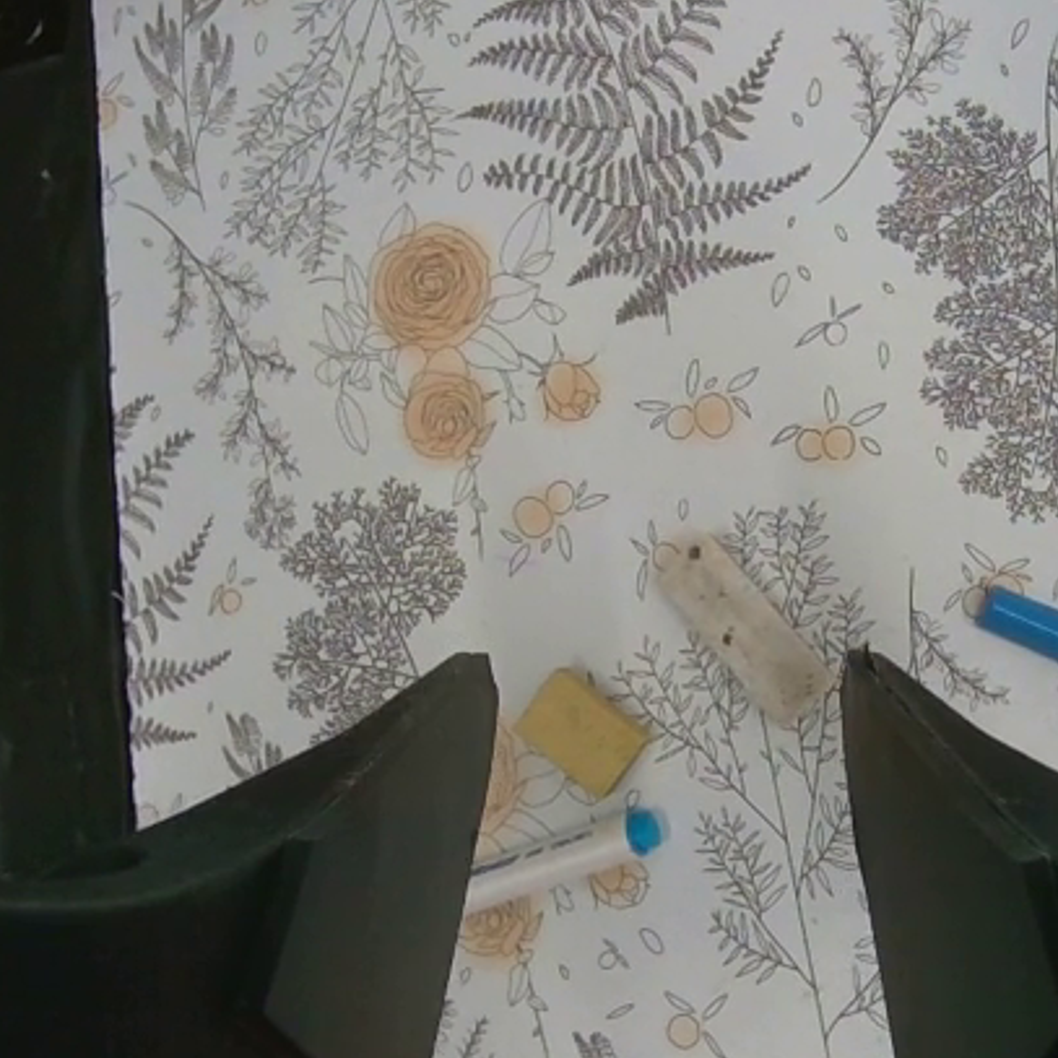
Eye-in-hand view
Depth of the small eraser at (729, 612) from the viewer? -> 278 millimetres.
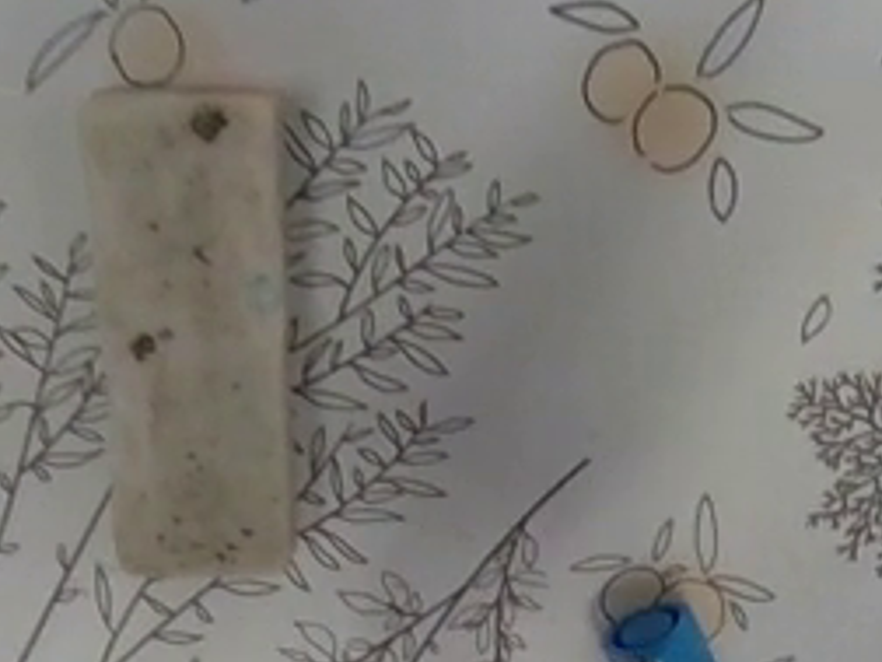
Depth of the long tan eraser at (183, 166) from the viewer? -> 142 millimetres.
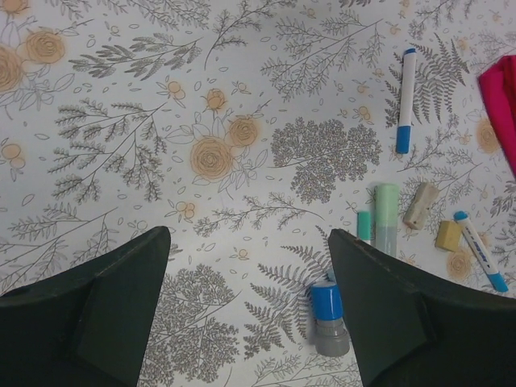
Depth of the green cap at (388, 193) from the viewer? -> 331 millimetres.
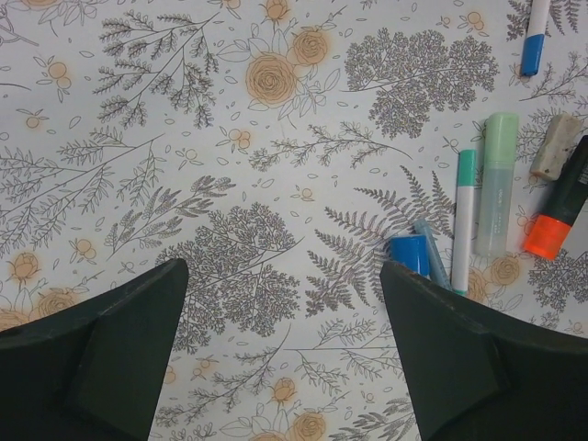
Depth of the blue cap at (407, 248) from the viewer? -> 274 millimetres.
